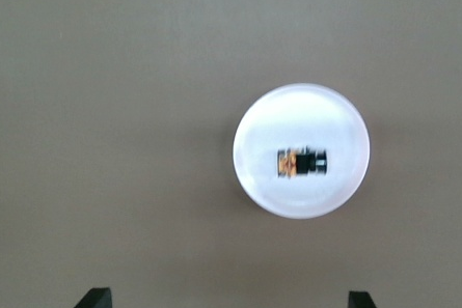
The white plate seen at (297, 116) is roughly 18.6 cm across.
